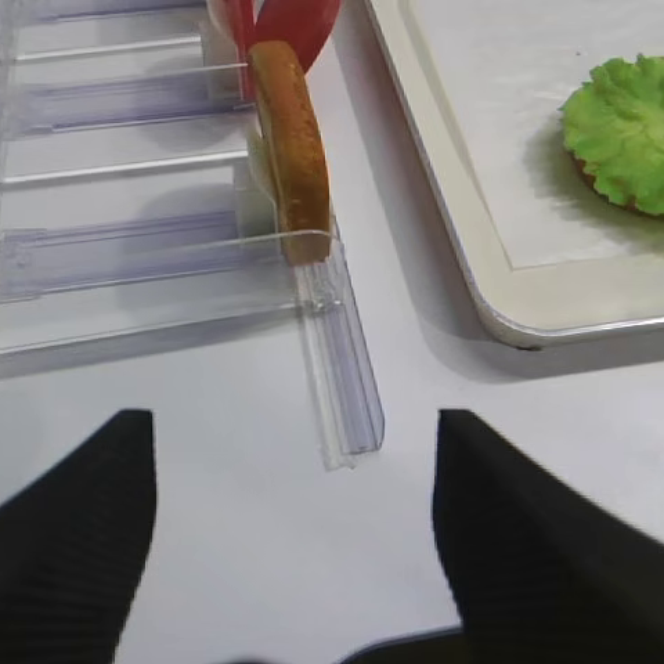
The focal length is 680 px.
If I want the fingers aimed exactly at the round green leaf, how do I shift them without going forward? 19.0 centimeters to the right, then 1.9 centimeters up
Estimate how much forward motion is left before the fingertips come level with the tray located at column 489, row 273. 20.1 centimeters
How much lateral travel brings the tool tip in line with the tray? 9.4 centimeters to the right
Approach-axis distance from fingertips to the round green leaf, please. 25.4 centimeters
